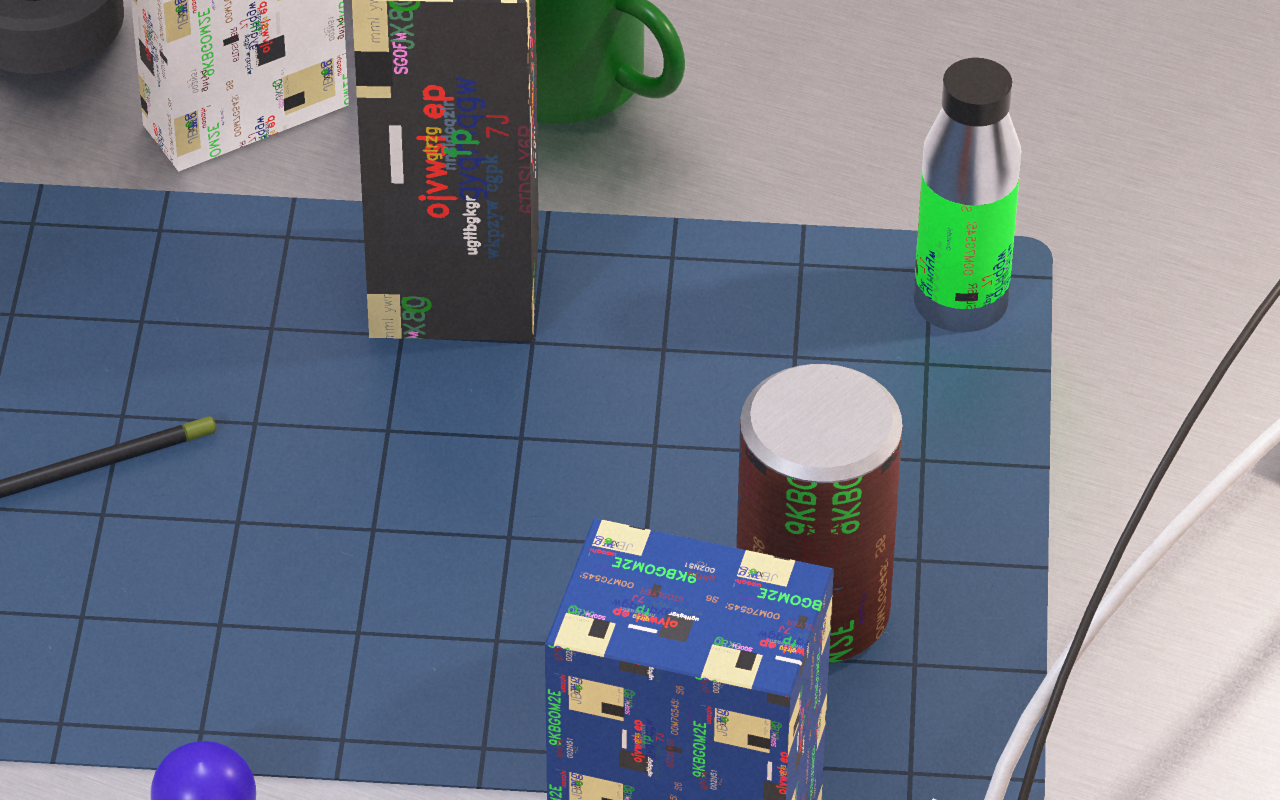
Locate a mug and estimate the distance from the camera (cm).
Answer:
(599,57), 219.8 cm

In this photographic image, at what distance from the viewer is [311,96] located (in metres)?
2.211

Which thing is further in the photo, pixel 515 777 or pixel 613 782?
pixel 515 777

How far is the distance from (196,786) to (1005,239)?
0.455 metres

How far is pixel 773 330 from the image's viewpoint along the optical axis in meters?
2.126

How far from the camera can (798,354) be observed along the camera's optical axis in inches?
83.31

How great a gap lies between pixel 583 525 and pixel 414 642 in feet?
0.320

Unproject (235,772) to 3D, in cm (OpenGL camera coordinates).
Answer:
(-16.3, -15.0, -190.2)

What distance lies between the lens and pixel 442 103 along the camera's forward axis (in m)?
2.016

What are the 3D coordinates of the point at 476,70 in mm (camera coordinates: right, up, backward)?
(-69, 140, -2002)

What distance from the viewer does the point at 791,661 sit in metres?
1.764

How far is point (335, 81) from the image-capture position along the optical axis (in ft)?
7.261

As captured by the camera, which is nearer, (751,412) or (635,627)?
(635,627)

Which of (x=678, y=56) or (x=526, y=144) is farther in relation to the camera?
(x=678, y=56)

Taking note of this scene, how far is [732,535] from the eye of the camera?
204.1 centimetres

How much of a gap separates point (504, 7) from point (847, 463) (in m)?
0.247

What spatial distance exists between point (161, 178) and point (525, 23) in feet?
0.919

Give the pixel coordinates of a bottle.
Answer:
(968, 200)

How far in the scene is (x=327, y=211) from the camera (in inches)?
85.75
